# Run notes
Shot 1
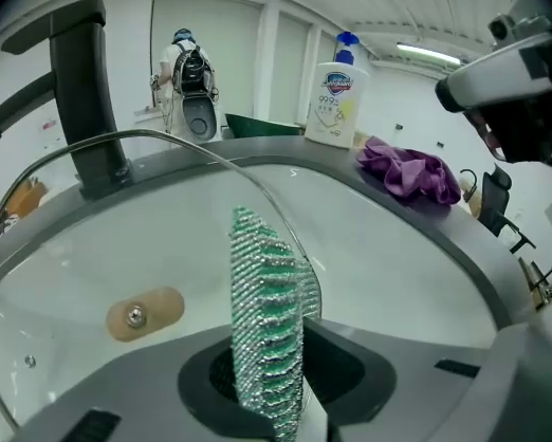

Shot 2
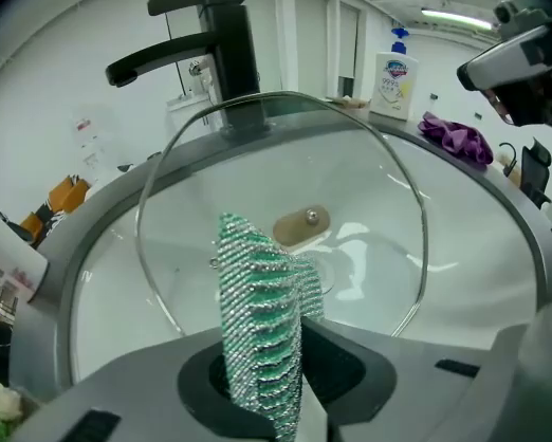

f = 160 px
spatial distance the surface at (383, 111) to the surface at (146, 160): 2.7 meters
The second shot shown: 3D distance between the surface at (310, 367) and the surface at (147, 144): 2.8 meters
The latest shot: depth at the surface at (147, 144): 1.8 meters
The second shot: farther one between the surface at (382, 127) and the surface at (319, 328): the surface at (382, 127)
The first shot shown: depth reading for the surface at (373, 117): 3.6 meters
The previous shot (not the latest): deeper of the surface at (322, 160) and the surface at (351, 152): the surface at (351, 152)
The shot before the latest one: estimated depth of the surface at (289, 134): 2.5 meters
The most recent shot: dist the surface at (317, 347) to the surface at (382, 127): 0.3 meters
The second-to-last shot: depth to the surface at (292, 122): 3.1 meters
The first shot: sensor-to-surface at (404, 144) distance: 3.2 meters
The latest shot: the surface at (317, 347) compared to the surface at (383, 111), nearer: the surface at (317, 347)
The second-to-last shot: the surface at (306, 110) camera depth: 2.9 meters
